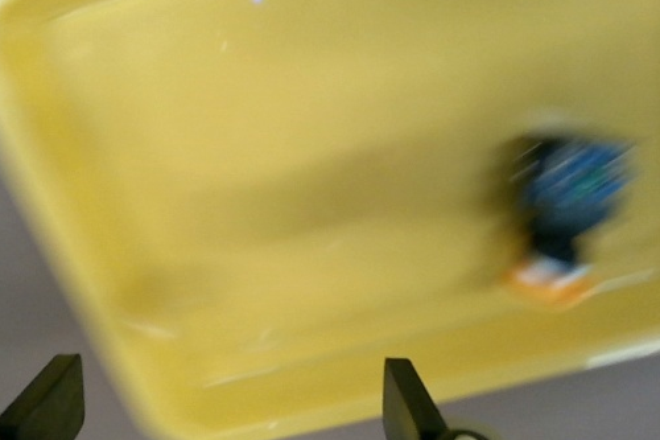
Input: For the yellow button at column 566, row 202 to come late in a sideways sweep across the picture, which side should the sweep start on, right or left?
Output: left
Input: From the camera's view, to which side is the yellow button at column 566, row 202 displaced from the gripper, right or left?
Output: right
